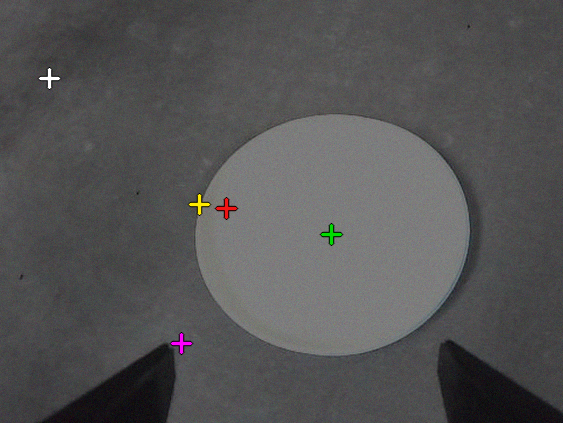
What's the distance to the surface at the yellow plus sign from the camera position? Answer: 465 mm
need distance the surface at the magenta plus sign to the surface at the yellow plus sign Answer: 122 mm
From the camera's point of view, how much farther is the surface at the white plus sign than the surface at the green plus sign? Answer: 153 mm
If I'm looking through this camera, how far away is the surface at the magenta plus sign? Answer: 411 mm
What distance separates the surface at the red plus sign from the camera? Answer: 447 mm
